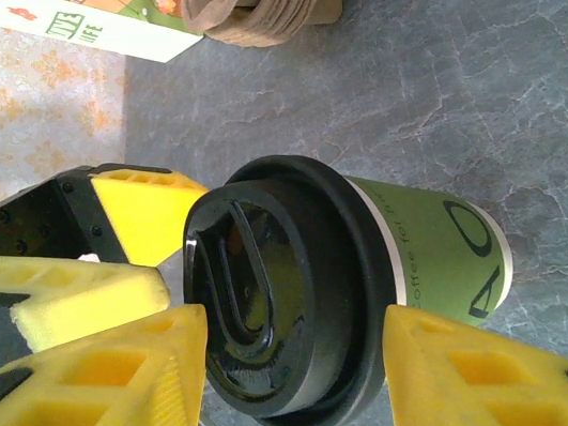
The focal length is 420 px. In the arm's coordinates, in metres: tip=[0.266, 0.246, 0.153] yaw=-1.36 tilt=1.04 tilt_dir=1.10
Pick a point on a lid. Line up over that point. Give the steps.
Lid: pixel (270, 289)
Where the gripper would land: (376, 309)
Gap right in the picture ≈ -0.027 m
Gap up in the picture ≈ 0.003 m
Picture right, in the arm's axes = (cos(yaw), sin(yaw)) = (cos(-1.36), sin(-1.36)) = (0.209, -0.978)
Picture up, in the arm's axes = (-sin(yaw), cos(yaw)) = (0.978, 0.209)
Move = gap right × picture right + gap up × picture up = -0.027 × (0.209, -0.978) + 0.003 × (0.978, 0.209) = (-0.003, 0.027) m
Goal = tip + move = (0.266, 0.246) + (-0.003, 0.027) = (0.263, 0.273) m
Distance to move = √((-0.003)² + 0.027²) = 0.027 m
Lined up already (within 0.02 m)? 0.027 ≥ 0.02, so no
